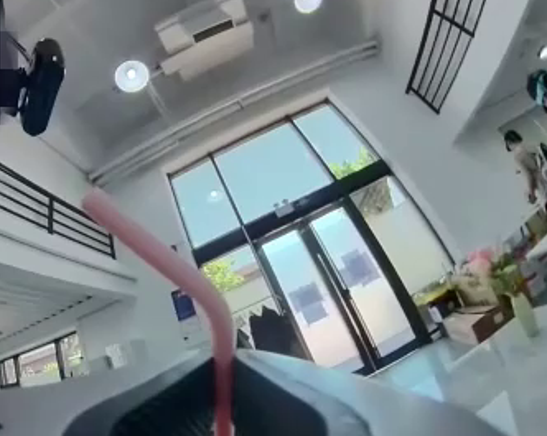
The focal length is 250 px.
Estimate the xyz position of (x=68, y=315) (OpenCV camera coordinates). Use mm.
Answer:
(-3372, 1649, 3102)

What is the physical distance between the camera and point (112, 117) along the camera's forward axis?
159.53 inches

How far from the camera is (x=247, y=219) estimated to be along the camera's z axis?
153.72 inches

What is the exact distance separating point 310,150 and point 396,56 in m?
2.498

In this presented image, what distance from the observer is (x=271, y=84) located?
411.7 centimetres

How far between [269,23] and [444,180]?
4.131 metres

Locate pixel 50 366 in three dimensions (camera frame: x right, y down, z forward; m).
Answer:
(-3.988, 2.775, 2.985)

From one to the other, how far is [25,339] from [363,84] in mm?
8103

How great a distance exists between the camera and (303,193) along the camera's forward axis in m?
4.011

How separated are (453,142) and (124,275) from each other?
5.710 m

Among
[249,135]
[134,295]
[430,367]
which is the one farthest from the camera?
[249,135]

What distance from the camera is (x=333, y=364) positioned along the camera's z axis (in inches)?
118.83

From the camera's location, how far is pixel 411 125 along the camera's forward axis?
13.079ft

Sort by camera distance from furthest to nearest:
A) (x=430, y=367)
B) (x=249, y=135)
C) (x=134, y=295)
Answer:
1. (x=249, y=135)
2. (x=134, y=295)
3. (x=430, y=367)

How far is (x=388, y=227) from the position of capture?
12.201ft

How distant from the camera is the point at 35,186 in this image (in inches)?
89.48

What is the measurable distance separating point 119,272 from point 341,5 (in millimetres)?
6405

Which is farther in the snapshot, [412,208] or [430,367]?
[412,208]

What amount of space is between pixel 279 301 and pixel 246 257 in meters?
0.810

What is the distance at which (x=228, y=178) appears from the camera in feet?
13.902

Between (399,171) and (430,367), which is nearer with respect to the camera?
(430,367)

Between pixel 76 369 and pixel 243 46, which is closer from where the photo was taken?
pixel 76 369

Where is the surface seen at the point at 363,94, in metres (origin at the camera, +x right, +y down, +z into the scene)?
(1.702, -2.256, 4.327)
